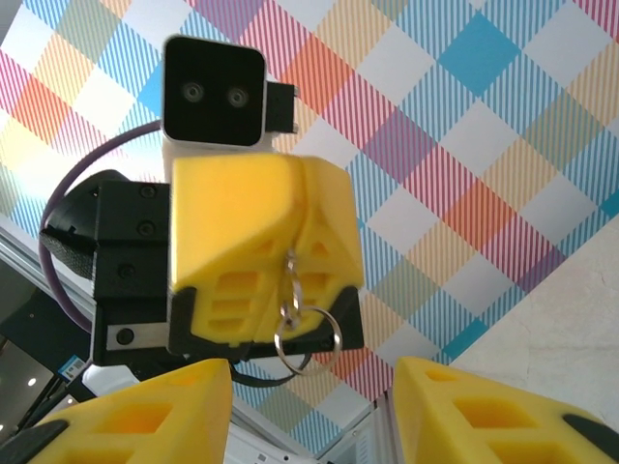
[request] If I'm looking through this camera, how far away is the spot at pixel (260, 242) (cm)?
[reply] 7.9 centimetres
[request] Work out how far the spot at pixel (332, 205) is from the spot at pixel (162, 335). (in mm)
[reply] 94 millimetres
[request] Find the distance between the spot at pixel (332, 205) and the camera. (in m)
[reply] 0.084 metres
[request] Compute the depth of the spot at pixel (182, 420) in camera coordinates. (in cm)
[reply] 6.4 centimetres
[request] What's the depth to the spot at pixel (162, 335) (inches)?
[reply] 5.6 inches
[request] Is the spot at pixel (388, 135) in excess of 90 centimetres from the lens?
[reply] nope
